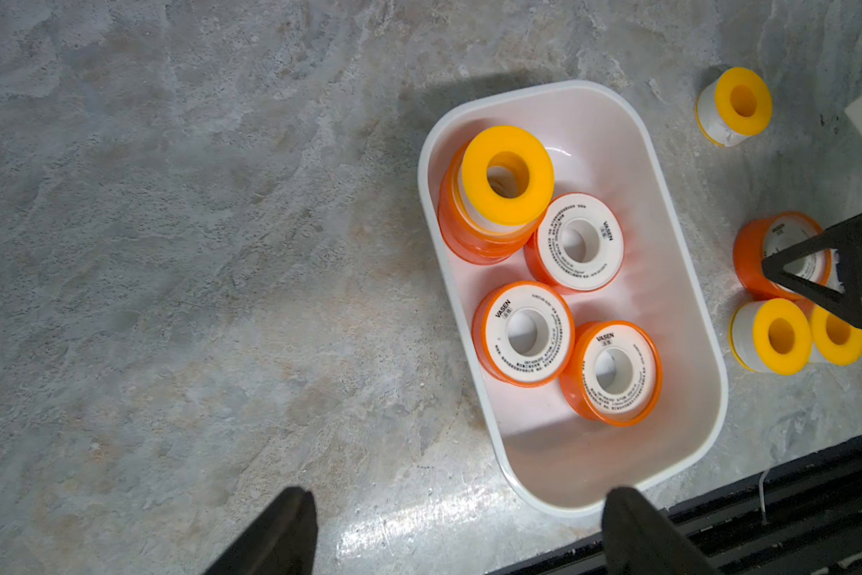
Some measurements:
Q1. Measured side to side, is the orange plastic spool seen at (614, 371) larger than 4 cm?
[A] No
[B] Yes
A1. B

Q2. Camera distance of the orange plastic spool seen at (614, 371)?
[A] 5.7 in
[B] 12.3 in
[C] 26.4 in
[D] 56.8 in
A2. B

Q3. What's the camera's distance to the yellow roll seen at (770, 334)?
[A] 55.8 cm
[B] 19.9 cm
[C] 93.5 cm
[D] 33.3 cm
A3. D

